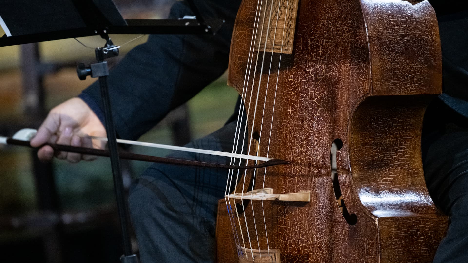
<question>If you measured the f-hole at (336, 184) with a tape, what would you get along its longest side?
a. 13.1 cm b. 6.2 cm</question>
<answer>a</answer>
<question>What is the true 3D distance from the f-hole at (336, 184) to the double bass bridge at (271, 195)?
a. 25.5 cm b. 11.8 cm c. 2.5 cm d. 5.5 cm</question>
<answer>b</answer>
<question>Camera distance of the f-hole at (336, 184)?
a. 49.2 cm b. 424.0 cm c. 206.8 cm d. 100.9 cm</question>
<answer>d</answer>
